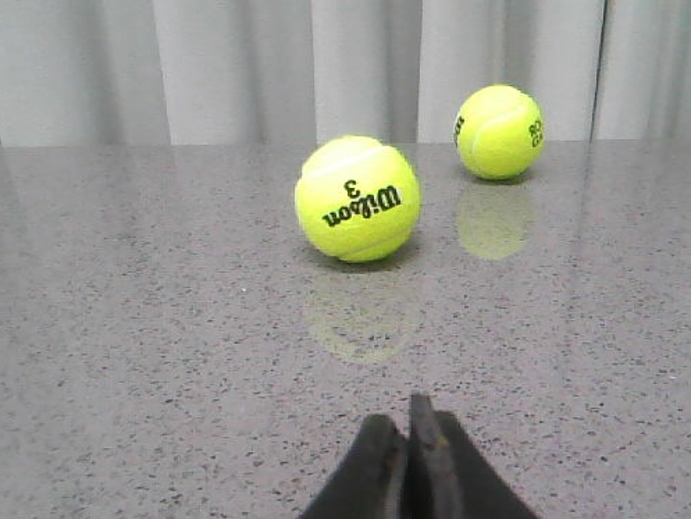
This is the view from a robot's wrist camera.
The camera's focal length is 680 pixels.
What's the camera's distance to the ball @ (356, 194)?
36.0 centimeters
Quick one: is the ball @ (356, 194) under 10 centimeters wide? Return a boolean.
true
